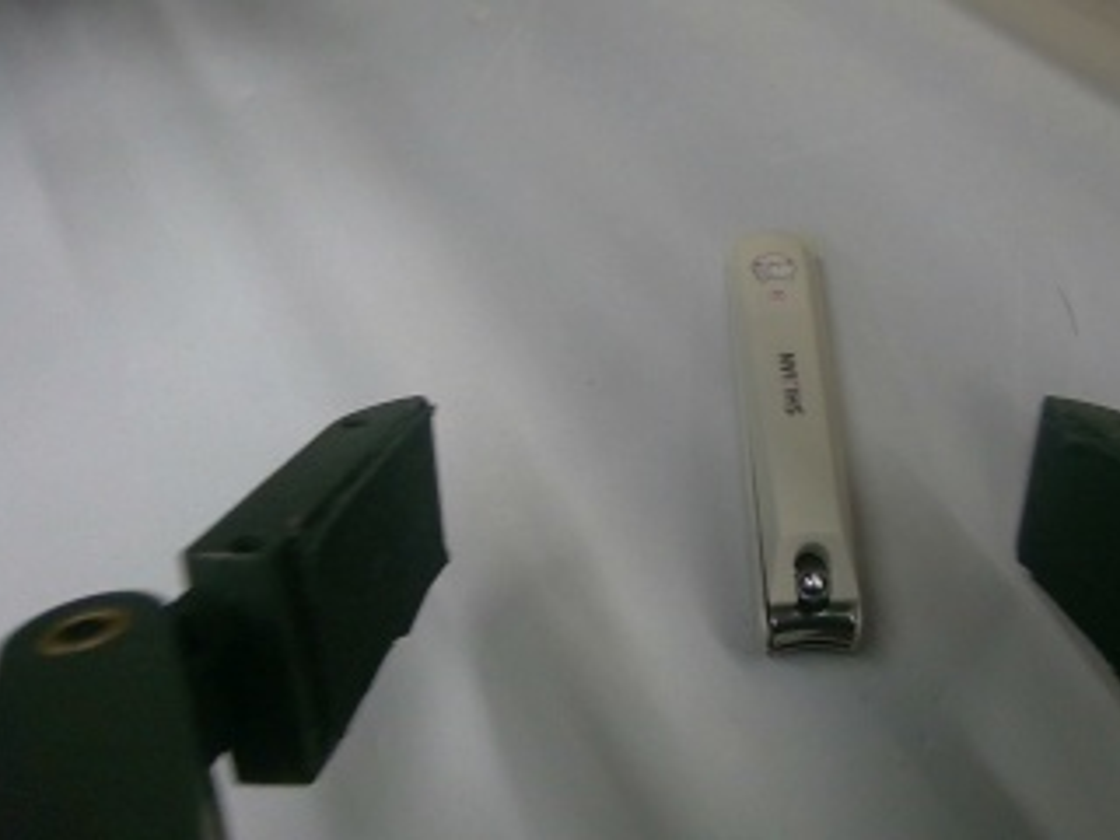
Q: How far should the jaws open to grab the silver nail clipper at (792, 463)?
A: 0.6 inches
